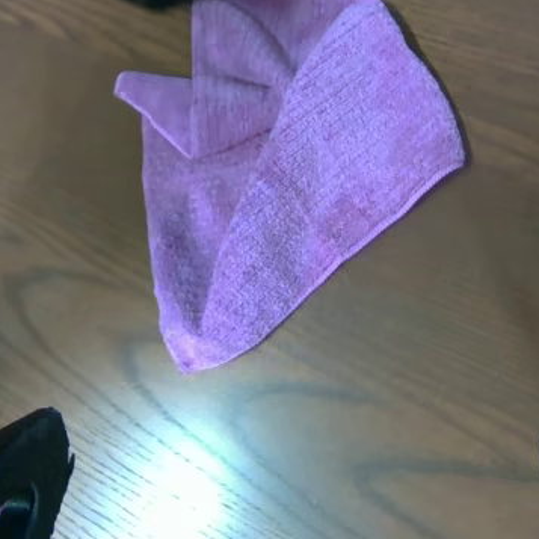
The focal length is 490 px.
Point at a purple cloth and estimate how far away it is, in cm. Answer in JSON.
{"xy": [304, 139], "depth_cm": 35.7}
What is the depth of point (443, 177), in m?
0.34
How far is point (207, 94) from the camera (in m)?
0.38
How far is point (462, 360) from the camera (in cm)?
31.5
